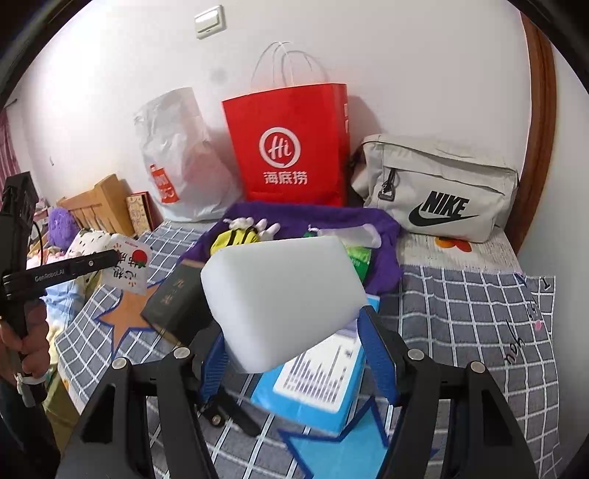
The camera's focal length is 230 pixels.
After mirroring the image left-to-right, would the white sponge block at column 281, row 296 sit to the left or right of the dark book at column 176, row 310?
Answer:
left
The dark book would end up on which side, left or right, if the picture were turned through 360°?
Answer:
left
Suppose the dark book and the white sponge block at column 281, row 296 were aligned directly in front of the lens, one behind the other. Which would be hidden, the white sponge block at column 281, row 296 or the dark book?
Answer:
the dark book
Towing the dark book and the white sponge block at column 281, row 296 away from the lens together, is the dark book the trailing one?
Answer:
no
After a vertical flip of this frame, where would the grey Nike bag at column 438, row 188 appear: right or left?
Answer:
right
